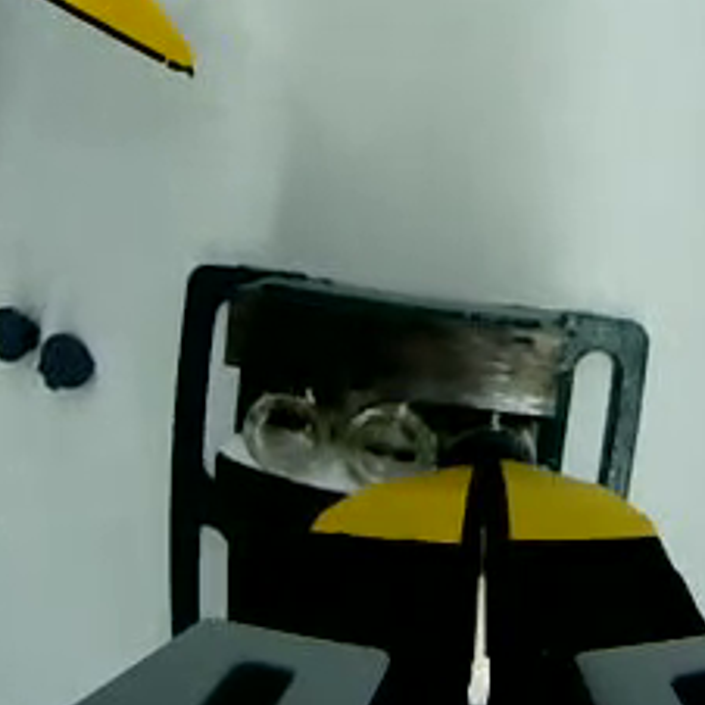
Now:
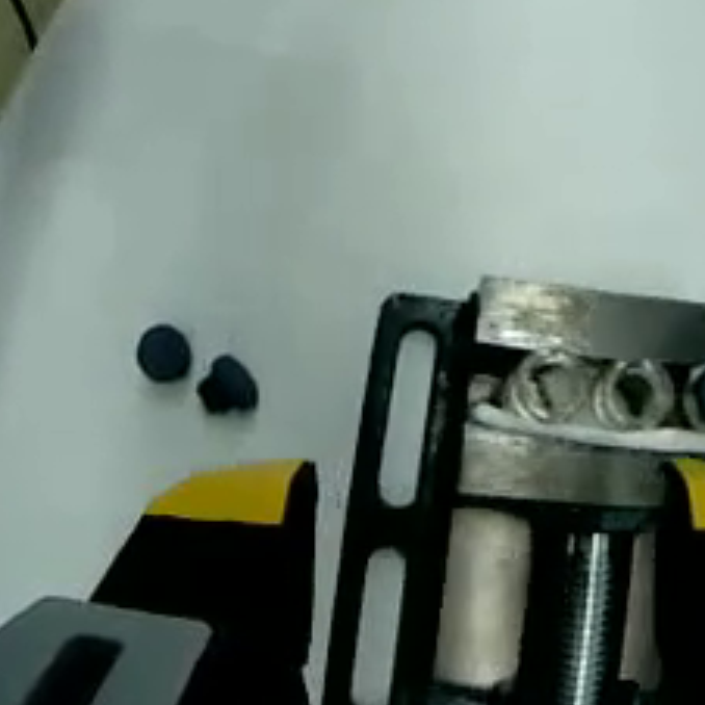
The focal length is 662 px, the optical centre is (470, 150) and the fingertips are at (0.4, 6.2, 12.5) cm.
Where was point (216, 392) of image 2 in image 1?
[54, 369]
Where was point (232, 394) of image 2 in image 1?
[70, 369]
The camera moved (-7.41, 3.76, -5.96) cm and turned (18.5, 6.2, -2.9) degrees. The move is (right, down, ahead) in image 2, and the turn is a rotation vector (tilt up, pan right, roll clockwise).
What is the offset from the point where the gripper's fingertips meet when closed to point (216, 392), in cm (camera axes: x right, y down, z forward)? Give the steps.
Match in image 1: (54, 369)
Lens distortion: too large to triangulate
Depth ≈ 17.9 cm
Right of the camera ≈ -7.6 cm
Down from the camera ≈ 7.3 cm
From the fingertips = (right, down, depth) − fingertips = (-7.6, 7.3, 17.9) − (0.4, 6.2, 12.5) = (-8.0, 1.1, 5.4) cm
Between the fingers? no
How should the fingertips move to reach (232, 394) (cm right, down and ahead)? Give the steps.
Match in image 1: (70, 369)
Lens distortion: too large to triangulate
Depth ≈ 18.1 cm
Right of the camera ≈ -7.2 cm
Down from the camera ≈ 7.3 cm
From the fingertips = (right, down, depth) − fingertips = (-7.2, 7.3, 18.1) − (0.4, 6.2, 12.5) = (-7.6, 1.1, 5.6) cm
Between the fingers? no
